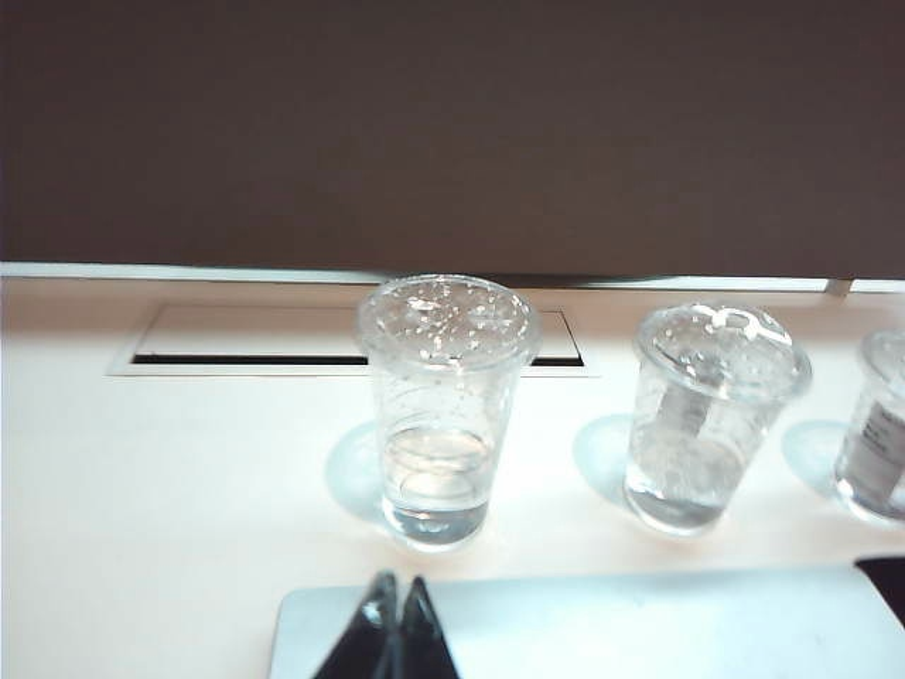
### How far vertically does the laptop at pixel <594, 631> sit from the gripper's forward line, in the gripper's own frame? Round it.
21 centimetres down.

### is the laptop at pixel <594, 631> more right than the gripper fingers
Yes.

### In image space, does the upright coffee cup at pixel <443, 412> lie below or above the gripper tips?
Above.

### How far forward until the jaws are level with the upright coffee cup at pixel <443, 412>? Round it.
20 centimetres.

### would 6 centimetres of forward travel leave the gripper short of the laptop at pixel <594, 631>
Yes.

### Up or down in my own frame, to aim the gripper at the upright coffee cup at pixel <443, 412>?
Down.

